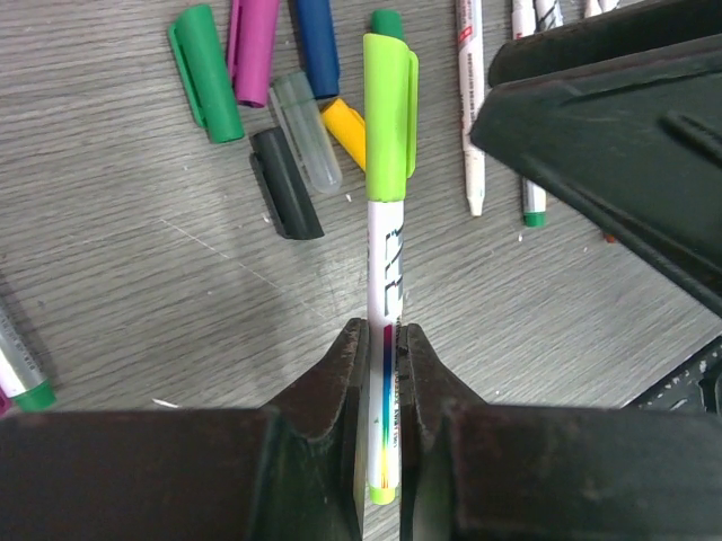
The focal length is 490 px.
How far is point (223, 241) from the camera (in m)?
0.172
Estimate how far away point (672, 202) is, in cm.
9.7
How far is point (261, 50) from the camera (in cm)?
16.2
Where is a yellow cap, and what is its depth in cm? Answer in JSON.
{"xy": [343, 121], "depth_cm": 17.9}
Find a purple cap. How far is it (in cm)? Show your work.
Pixel: (253, 27)
Opposite edges: (227, 48), (272, 54)
Size in pixels = √((272 − 227)² + (54 − 48)²) = 45 px
Actual size ≈ 1.5 cm
Depth = focal length × actual size / size in pixels = 490 × 1.5 / 45 = 16.3 cm
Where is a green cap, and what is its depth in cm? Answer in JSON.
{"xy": [37, 399], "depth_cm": 14.1}
